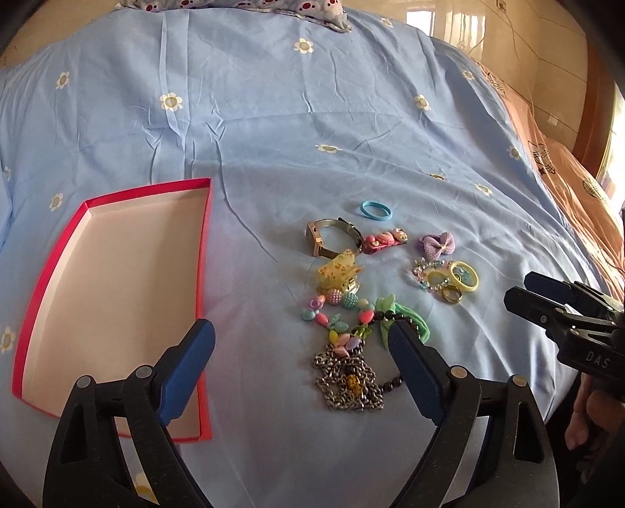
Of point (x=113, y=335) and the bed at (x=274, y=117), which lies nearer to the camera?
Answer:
Point (x=113, y=335).
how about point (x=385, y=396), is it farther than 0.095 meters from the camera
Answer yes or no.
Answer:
Yes.
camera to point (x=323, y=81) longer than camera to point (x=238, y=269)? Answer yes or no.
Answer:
Yes.
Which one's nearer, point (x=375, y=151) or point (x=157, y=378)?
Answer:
Point (x=157, y=378).
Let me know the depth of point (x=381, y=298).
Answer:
0.196 meters.
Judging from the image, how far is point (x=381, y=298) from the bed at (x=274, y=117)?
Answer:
0.413 meters.
